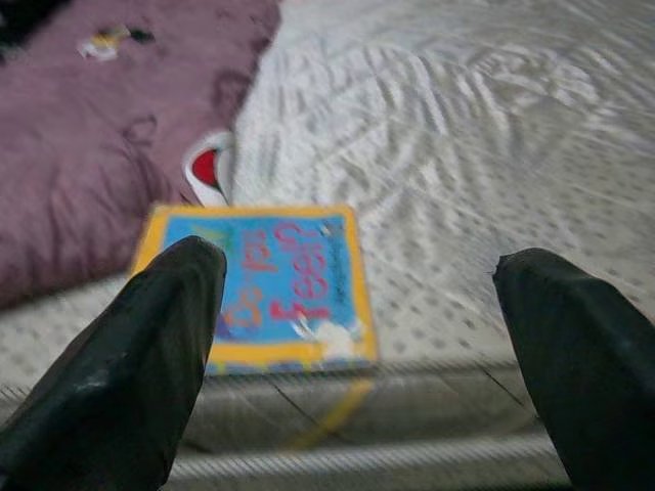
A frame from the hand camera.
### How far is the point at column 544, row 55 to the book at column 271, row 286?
Close to 59.5 cm.

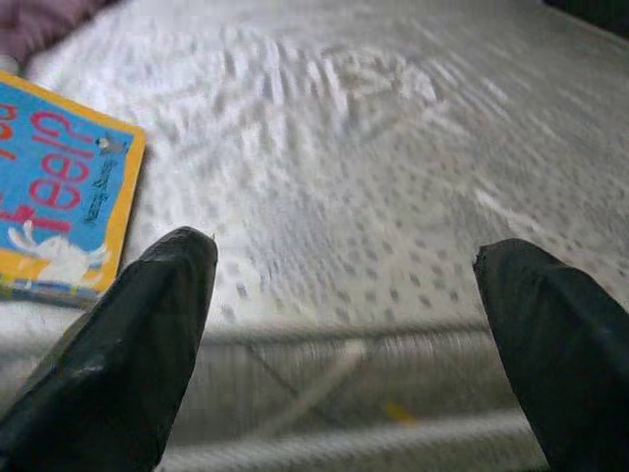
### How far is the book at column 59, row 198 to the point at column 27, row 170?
Close to 2.5 cm.

